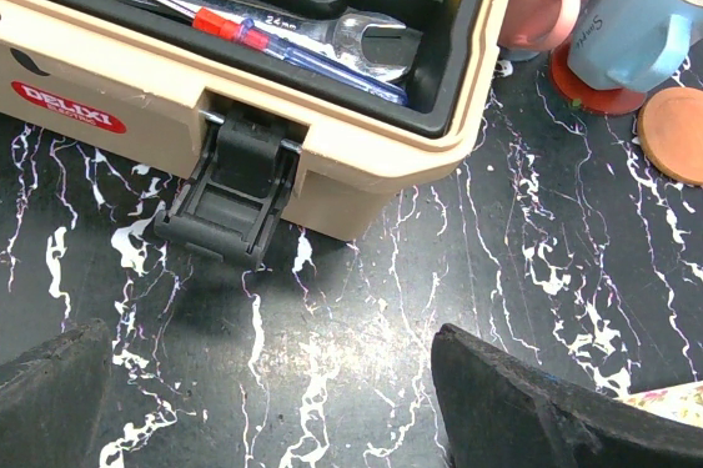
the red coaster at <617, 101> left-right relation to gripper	Right
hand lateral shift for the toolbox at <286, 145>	Right by 0.6cm
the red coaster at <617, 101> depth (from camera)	45.2cm
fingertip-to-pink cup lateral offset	Right by 18.9cm
